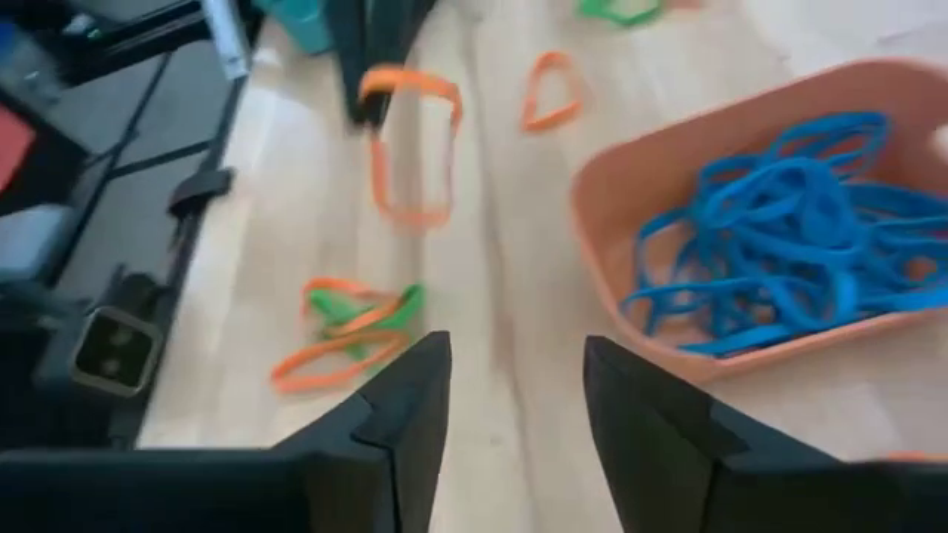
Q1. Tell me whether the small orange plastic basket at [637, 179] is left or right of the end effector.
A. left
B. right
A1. B

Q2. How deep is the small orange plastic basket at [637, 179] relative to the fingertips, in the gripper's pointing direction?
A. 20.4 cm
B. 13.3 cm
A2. B

